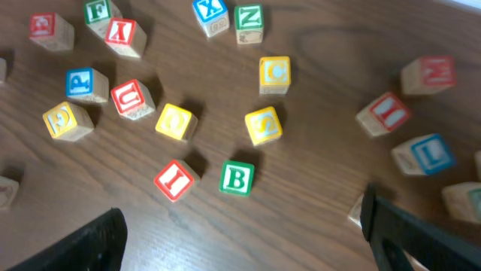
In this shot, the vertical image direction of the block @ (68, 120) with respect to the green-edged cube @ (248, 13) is down.
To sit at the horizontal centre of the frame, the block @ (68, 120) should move right.
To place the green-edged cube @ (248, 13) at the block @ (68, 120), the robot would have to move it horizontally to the left in the image.
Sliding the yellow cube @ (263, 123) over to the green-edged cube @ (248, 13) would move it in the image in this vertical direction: up.
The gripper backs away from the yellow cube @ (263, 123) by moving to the left.
